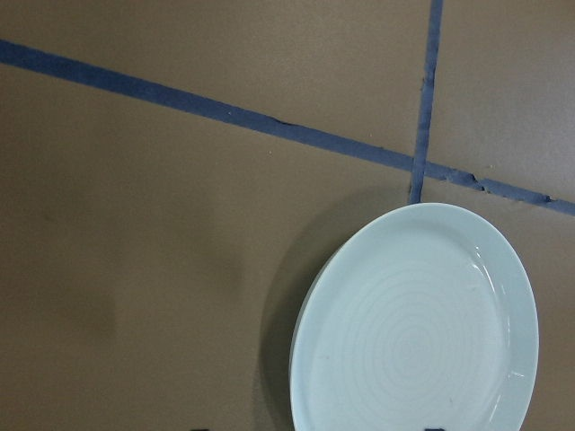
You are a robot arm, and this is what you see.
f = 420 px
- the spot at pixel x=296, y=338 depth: 21.6 centimeters
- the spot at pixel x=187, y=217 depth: 20.6 centimeters
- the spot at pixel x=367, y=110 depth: 25.0 centimeters
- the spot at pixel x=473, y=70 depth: 28.7 centimeters
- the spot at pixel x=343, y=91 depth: 24.4 centimeters
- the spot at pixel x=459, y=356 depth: 27.6 centimeters
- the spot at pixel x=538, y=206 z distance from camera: 31.4 centimeters
